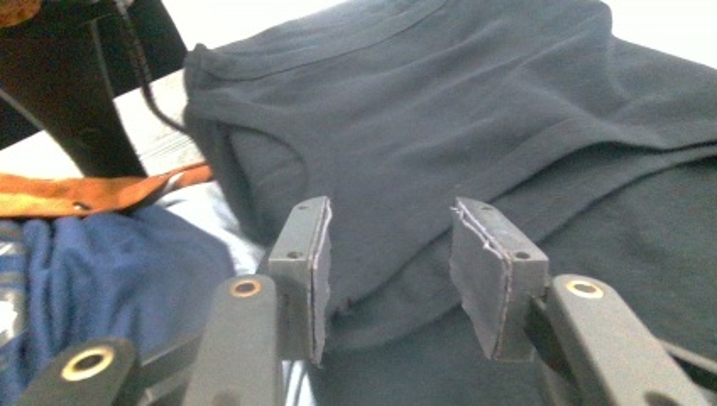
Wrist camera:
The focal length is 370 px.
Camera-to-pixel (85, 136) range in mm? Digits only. 417
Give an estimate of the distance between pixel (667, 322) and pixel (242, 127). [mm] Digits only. 244
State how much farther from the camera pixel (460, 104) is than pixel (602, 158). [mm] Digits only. 41
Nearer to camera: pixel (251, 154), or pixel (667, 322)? pixel (667, 322)
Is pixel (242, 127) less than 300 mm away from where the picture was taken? yes
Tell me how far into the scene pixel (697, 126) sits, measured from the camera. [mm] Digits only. 199
